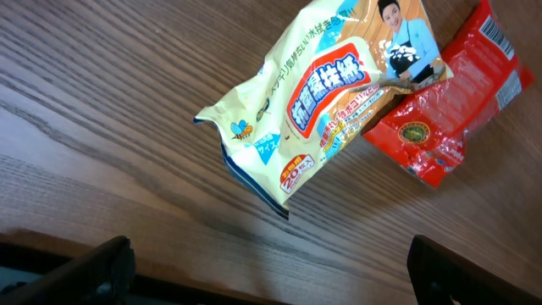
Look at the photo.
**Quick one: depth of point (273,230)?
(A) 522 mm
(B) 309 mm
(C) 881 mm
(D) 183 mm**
B

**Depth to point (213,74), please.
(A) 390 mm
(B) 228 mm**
B

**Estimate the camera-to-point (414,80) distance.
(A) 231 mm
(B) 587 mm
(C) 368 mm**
A

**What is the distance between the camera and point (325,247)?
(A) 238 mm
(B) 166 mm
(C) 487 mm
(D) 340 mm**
D

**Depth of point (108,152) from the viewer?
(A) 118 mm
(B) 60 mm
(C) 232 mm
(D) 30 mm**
C

